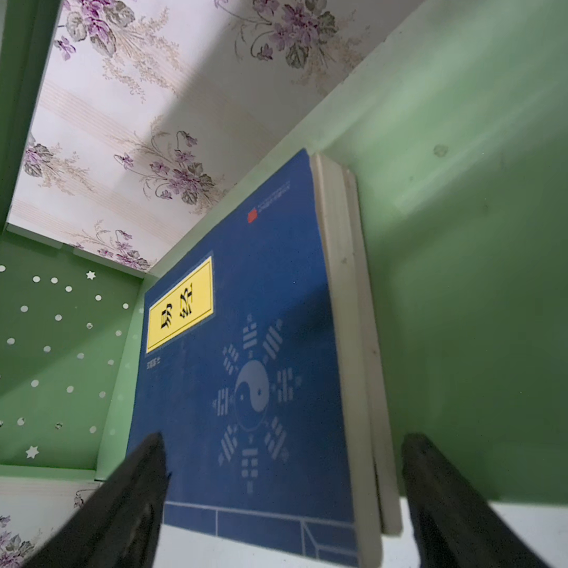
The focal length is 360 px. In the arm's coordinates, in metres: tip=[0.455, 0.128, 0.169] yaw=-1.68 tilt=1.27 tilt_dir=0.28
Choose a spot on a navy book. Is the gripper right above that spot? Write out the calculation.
Navy book: pixel (240, 375)
Going straight down, the gripper lands at: (330, 459)
Gap right in the picture ≈ -0.047 m
Gap up in the picture ≈ 0.034 m
Picture right, in the arm's axes = (cos(yaw), sin(yaw)) = (cos(-1.68), sin(-1.68)) = (-0.109, -0.994)
Picture up, in the arm's axes = (-sin(yaw), cos(yaw)) = (0.994, -0.109)
Move = gap right * picture right + gap up * picture up = -0.047 * (-0.109, -0.994) + 0.034 * (0.994, -0.109) = (0.039, 0.043) m
Goal = tip + move = (0.455, 0.128) + (0.039, 0.043) = (0.494, 0.171) m
Distance to move = sqrt(0.039^2 + 0.043^2) = 0.058 m
Lined up (within 0.02 m)? 0.058 >= 0.02, so no
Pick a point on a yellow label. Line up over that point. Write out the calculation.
Yellow label: pixel (184, 307)
Going straight down, the gripper lands at: (330, 459)
Gap right in the picture ≈ -0.108 m
Gap up in the picture ≈ 0.086 m
Picture right, in the arm's axes = (cos(yaw), sin(yaw)) = (cos(-1.68), sin(-1.68)) = (-0.109, -0.994)
Picture up, in the arm's axes = (-sin(yaw), cos(yaw)) = (0.994, -0.109)
Move = gap right * picture right + gap up * picture up = -0.108 * (-0.109, -0.994) + 0.086 * (0.994, -0.109) = (0.097, 0.098) m
Goal = tip + move = (0.455, 0.128) + (0.097, 0.098) = (0.552, 0.226) m
Distance to move = sqrt(0.097^2 + 0.098^2) = 0.138 m
Lined up before the move (within 0.02 m)? 0.138 >= 0.02, so no
